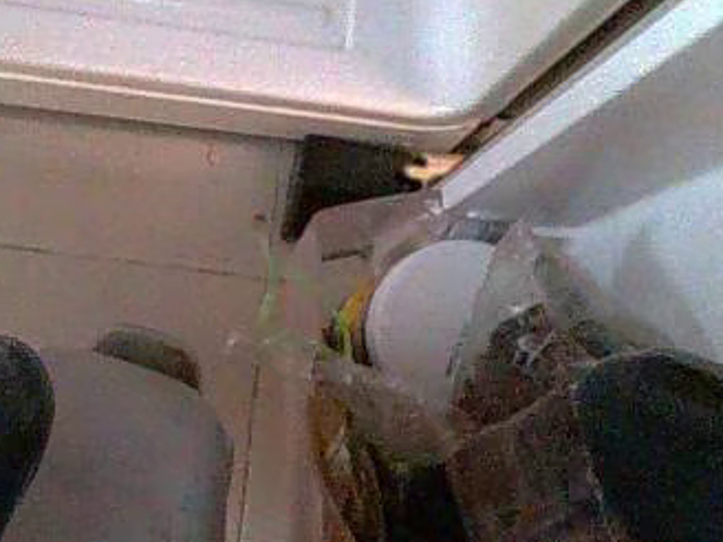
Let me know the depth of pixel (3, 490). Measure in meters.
0.09 m
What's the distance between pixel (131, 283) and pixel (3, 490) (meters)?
0.47 m
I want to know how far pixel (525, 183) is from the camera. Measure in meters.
0.36 m
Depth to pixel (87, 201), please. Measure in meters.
0.54 m
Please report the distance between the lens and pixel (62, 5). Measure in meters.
0.44 m
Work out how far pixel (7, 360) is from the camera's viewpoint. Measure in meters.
0.09 m
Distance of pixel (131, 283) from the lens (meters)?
0.54 m
